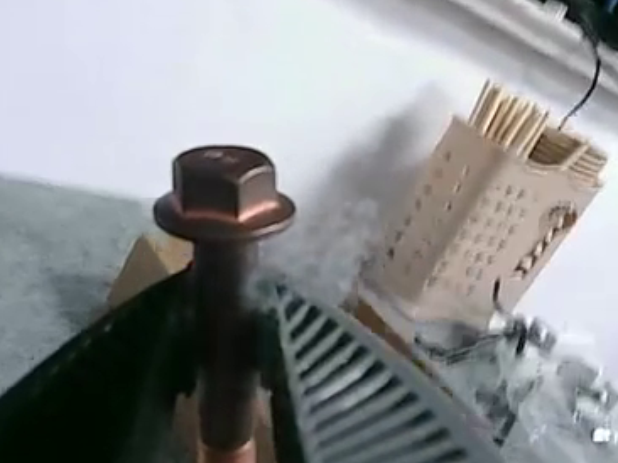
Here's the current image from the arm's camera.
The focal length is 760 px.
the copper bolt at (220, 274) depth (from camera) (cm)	11.7
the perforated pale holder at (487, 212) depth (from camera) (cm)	57.3
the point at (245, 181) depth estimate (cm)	11.0
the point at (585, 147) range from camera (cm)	59.8
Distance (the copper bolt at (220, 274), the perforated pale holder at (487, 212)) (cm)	47.8
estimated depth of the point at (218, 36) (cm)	50.9
